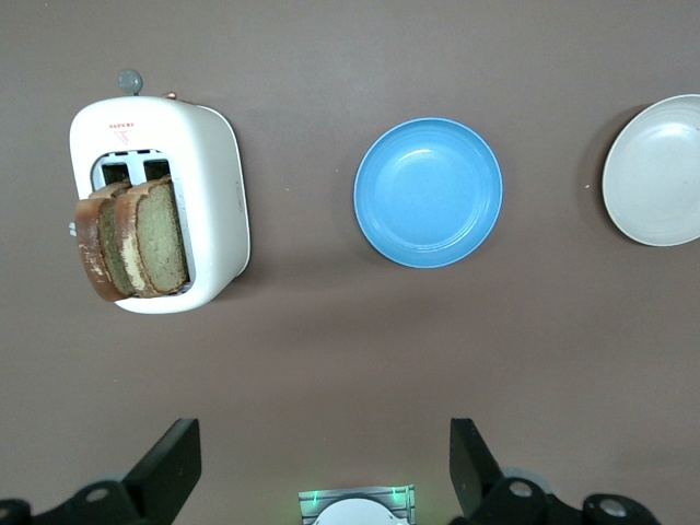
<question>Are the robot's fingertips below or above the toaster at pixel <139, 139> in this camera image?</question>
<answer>The robot's fingertips appear below the toaster at pixel <139, 139> in the camera image.</answer>
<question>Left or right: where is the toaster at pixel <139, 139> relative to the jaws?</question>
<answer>My answer: left.</answer>
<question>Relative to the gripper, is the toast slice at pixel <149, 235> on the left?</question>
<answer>Yes</answer>
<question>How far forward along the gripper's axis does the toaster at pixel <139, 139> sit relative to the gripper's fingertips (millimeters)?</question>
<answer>Approximately 260 mm.</answer>
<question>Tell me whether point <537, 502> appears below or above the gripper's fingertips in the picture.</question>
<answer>In the picture, point <537, 502> is below the gripper's fingertips.</answer>
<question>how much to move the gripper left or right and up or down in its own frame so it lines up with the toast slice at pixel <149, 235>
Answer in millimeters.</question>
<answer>Move the gripper 179 mm left and 71 mm up.</answer>
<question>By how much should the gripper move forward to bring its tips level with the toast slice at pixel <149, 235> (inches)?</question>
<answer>Approximately 9.2 in.</answer>
